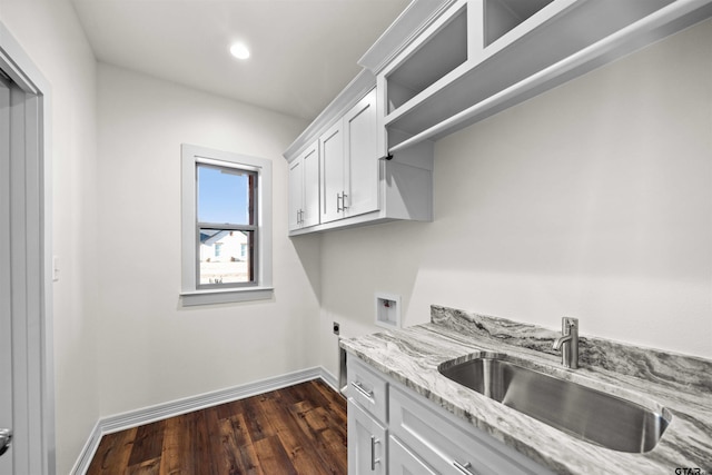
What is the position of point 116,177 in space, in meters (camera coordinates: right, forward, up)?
(-1.82, 2.22, 0.46)

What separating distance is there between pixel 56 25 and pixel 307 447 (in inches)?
110

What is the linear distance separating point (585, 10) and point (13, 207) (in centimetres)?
222

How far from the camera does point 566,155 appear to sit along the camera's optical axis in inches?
46.7

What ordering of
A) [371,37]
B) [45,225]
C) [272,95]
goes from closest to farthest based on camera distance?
1. [45,225]
2. [371,37]
3. [272,95]

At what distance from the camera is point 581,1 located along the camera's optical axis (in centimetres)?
81

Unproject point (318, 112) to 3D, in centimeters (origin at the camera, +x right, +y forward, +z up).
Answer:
(-38, 297, 127)

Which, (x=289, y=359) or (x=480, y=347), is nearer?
(x=480, y=347)

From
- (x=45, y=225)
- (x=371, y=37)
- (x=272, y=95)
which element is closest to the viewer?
(x=45, y=225)

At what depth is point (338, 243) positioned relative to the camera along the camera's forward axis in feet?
9.13

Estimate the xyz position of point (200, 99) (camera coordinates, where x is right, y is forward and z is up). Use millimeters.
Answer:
(-1358, 2551, 1207)

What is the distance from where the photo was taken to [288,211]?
294 centimetres

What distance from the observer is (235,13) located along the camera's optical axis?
1722 mm

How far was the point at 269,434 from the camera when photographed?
6.95ft

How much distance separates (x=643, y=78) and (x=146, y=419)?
11.6 ft

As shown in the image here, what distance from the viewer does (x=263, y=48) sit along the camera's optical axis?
6.62 ft

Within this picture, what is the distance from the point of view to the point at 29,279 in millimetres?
1219

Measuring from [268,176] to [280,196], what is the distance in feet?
0.74

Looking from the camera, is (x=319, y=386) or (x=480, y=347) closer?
(x=480, y=347)

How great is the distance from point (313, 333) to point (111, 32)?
9.36ft

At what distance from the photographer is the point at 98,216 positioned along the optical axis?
2.15 metres

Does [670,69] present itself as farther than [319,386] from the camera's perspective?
No

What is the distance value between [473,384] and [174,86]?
9.94 ft
